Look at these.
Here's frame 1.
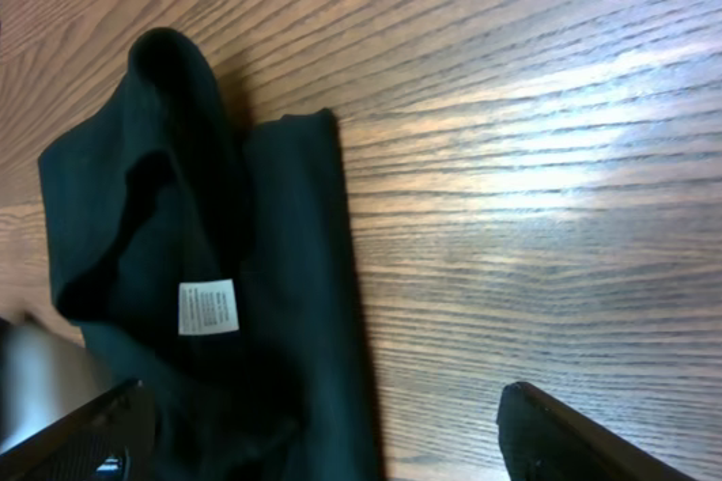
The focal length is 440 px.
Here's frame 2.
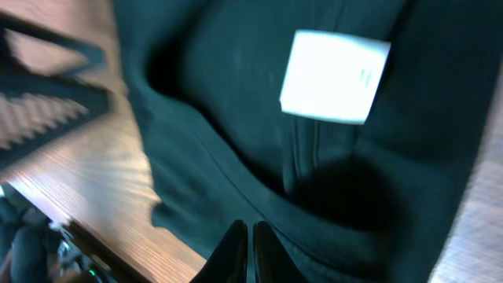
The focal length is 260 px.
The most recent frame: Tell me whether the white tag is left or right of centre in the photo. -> right
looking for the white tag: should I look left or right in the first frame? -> left
